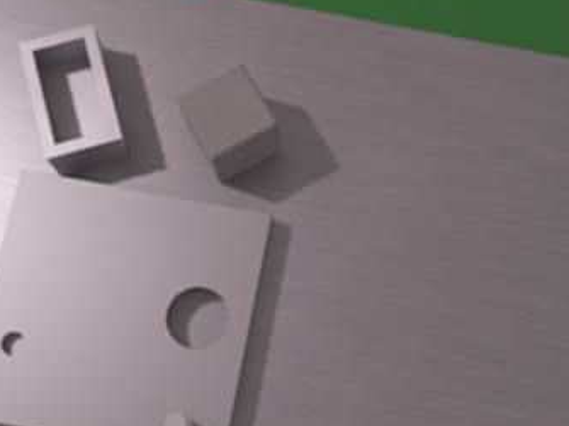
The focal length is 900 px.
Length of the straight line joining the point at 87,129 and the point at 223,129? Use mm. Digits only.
95
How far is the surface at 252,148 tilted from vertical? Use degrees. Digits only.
1
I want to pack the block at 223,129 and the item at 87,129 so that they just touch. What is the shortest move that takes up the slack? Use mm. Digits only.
37
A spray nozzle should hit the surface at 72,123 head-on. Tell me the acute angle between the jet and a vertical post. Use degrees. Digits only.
0
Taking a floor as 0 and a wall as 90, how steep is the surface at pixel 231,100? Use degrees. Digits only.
0
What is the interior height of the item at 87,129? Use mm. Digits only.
23
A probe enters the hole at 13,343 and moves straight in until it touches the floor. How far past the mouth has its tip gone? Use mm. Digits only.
7
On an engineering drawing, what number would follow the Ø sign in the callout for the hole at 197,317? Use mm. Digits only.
36
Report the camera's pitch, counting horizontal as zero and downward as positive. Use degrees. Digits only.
73
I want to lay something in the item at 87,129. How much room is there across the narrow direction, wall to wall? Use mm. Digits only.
32
